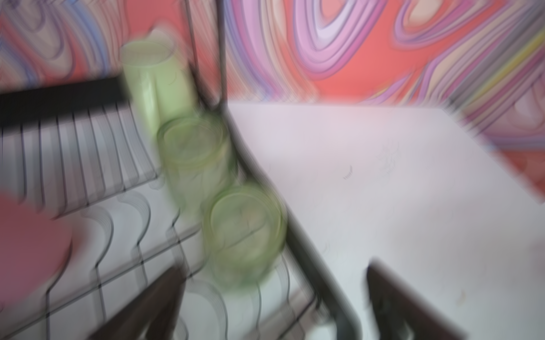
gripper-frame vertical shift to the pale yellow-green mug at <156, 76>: 0.08 metres up.
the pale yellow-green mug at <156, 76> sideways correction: 0.13 metres to the left.
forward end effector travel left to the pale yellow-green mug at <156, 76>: 0.17 metres.
